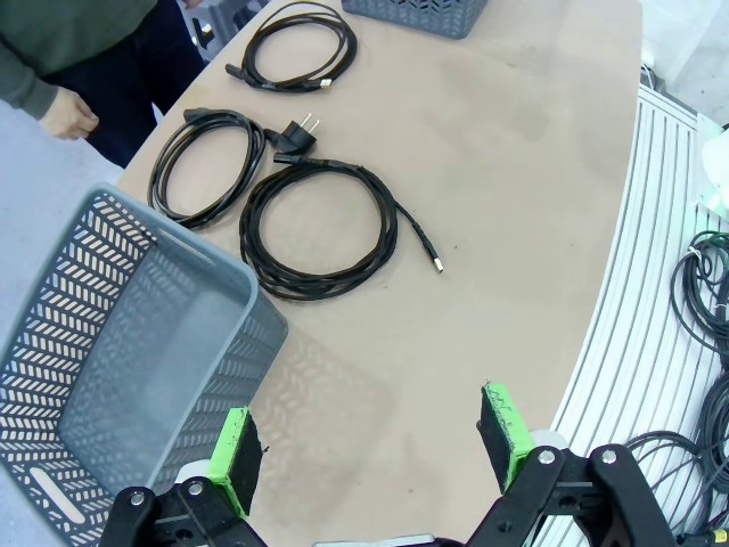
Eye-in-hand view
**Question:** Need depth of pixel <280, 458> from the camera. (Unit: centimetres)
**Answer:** Pixel <280, 458> sits about 36.8 centimetres away.

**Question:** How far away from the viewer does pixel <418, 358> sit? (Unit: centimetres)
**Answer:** Roughly 38.7 centimetres from the viewpoint.

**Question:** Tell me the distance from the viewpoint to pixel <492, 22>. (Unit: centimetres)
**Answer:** About 51.4 centimetres from the camera.

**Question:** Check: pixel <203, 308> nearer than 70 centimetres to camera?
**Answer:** yes

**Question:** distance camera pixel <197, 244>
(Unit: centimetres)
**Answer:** Estimated at 30.5 centimetres.

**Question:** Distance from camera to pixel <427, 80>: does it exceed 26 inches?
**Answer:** no

